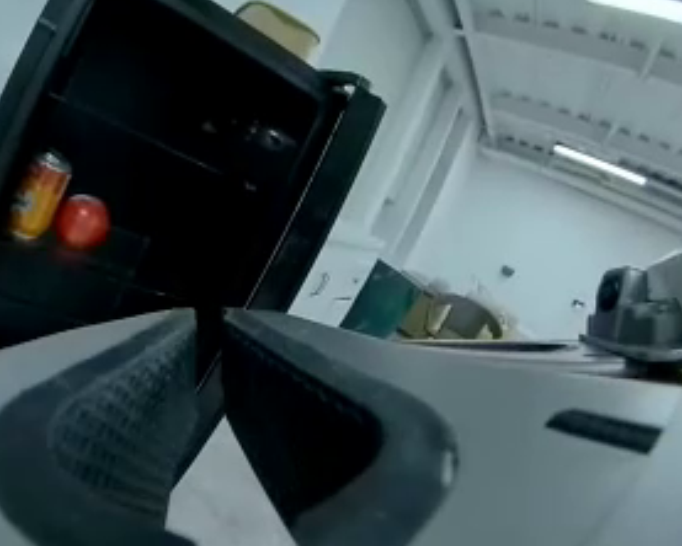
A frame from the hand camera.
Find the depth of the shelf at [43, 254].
Approximately 15.9 in.
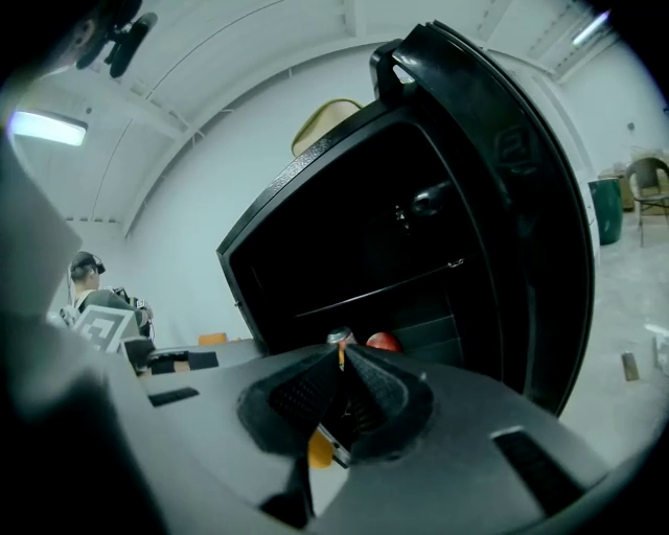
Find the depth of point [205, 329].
Approximately 43.5 in.
